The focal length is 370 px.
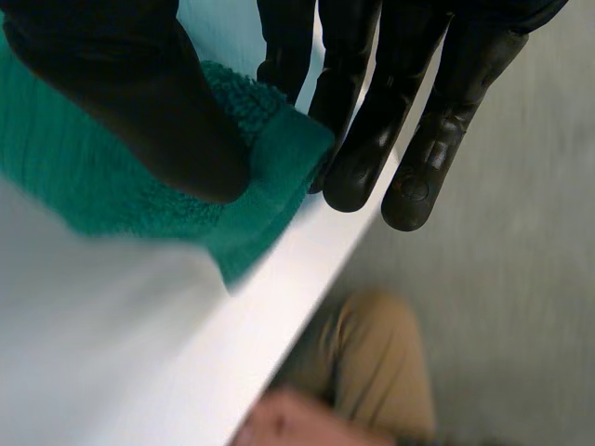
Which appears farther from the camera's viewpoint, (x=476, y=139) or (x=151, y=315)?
(x=476, y=139)

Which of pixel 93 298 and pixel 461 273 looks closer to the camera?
pixel 93 298

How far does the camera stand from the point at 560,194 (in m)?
0.61

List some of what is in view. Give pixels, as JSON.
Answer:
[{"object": "green towel", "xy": [94, 186]}]

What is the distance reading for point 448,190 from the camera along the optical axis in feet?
2.26

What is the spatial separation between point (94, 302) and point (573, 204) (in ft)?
2.32

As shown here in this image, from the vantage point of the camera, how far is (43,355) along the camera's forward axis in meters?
0.19

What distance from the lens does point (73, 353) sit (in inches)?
7.78

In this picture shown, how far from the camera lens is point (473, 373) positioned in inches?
33.62

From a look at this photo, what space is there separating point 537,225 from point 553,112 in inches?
7.75

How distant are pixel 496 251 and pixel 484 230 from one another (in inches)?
1.91

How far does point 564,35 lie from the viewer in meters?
0.52

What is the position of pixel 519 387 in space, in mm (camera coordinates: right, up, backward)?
(507, -379, -817)

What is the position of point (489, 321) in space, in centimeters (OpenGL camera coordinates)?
(41.5, -21.5, -77.4)

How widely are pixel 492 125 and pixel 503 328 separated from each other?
0.43 metres

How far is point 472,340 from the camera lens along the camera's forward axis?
814mm

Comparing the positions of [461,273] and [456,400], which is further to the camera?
[456,400]

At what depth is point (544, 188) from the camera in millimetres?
614
